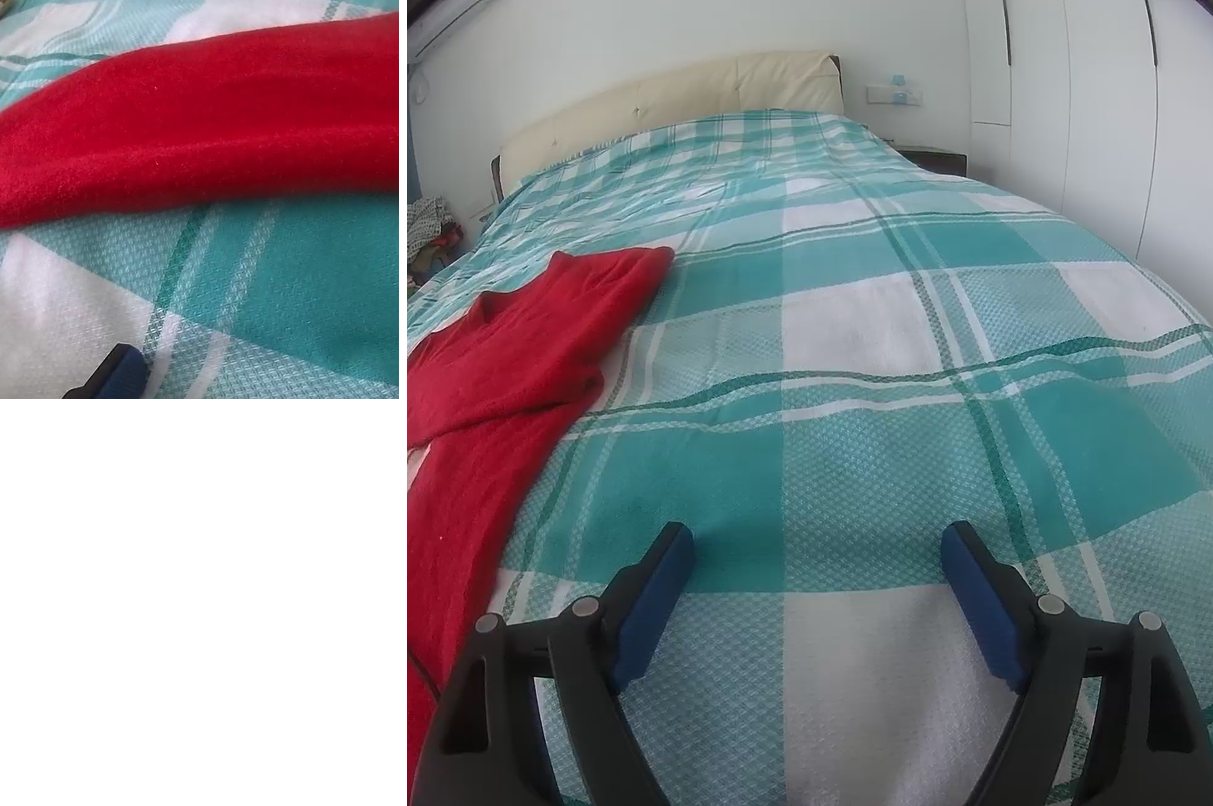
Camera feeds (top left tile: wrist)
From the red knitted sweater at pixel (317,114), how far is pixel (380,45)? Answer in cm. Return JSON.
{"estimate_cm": 5.5}
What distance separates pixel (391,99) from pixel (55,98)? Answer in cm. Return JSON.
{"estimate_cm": 15.2}
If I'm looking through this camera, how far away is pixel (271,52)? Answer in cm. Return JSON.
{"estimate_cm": 14.9}
